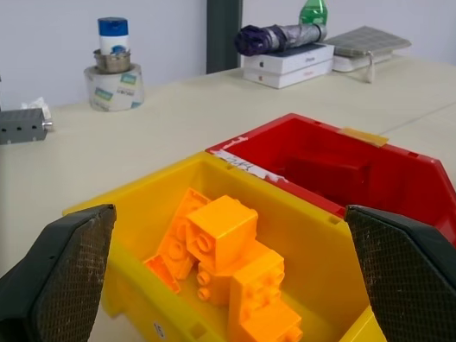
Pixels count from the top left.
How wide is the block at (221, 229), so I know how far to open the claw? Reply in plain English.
Something like 4.6 centimetres.
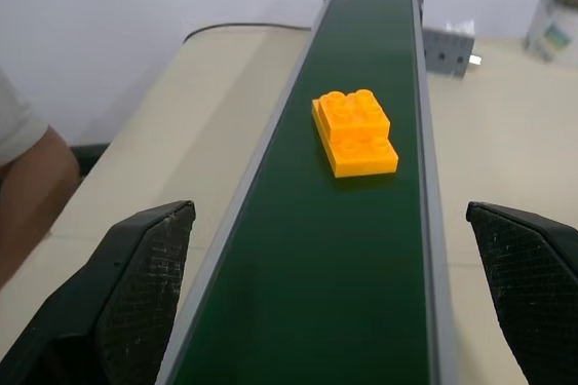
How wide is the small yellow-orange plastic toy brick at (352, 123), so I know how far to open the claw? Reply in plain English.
Something like 3.3 centimetres.
